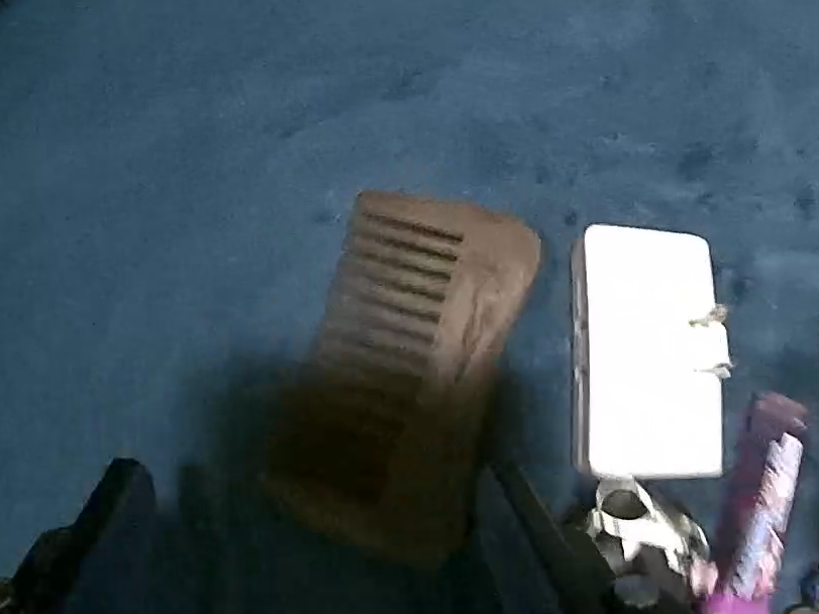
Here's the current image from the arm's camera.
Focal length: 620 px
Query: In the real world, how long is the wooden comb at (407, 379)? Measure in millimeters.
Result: roughly 84 mm
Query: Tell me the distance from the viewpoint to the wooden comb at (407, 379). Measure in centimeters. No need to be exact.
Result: roughly 14 cm
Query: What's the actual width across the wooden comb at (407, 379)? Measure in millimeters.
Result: roughly 43 mm
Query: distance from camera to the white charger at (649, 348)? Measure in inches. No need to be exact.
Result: roughly 5 in
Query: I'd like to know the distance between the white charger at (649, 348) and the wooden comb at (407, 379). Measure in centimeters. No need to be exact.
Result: roughly 6 cm
